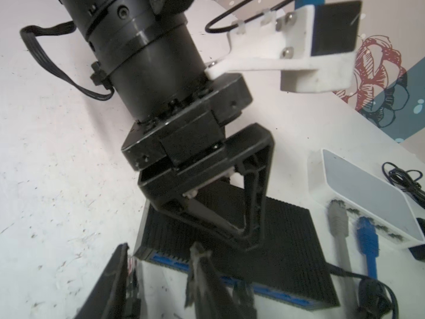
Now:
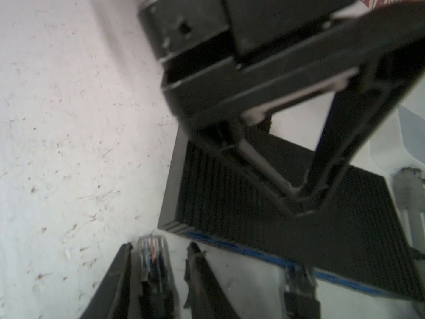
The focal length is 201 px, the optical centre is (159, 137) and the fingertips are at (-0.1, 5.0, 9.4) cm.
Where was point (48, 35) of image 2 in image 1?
[49, 115]
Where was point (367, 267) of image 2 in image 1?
[295, 281]
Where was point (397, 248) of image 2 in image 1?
[317, 265]
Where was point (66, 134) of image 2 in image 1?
[59, 190]
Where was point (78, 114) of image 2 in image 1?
[70, 174]
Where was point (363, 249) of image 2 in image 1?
[292, 267]
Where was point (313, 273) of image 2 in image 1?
[251, 287]
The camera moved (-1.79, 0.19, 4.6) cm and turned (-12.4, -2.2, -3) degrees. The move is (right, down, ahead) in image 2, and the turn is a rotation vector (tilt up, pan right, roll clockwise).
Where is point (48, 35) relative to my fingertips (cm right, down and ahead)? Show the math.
In image 1: (49, 115)
Lens distortion: small, but non-square pixels can throw off triangulation
Estimated depth ~ 15.0 cm
Right of the camera ~ -8.3 cm
Down from the camera ~ -7.1 cm
Offset = (right, down, depth) - fingertips = (-8.3, -7.1, 15.0) - (-0.1, 5.0, 9.4) = (-8.2, -12.1, 5.6) cm
Is that point where the fingertips would close? no
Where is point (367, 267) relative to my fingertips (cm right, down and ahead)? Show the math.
In image 1: (295, 281)
Lens distortion: small
Without the rotation = (295, 281) rotated by (12.4, 2.2, 3) degrees = (283, 232)
Shift in x = 283 - 367 = -84 px
Pixels from centre = 283 - 159 = 124 px
Depth = (focal length * move right - pixels from centre * move ahead) / shift = (201 * (-1.79) - 124 * 4.6) / (-84) = (-359.79 - 570.4) / (-84) = -930.19 / (-84) = 11.1 cm
Right of the camera ~ 11.6 cm
Down from the camera ~ 6.7 cm
Offset = (right, down, depth) - fingertips = (11.6, 6.7, 11.1) - (-0.1, 5.0, 9.4) = (11.7, 1.7, 1.7) cm
Is that point where the fingertips would close? no
